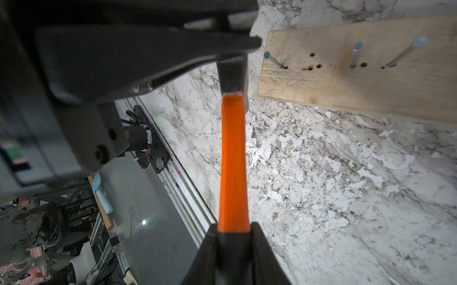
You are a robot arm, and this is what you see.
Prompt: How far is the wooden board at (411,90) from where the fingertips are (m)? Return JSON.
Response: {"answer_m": 0.193}

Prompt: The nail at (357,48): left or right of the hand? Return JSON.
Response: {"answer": "right"}

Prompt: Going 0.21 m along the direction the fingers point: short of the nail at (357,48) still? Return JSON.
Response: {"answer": false}

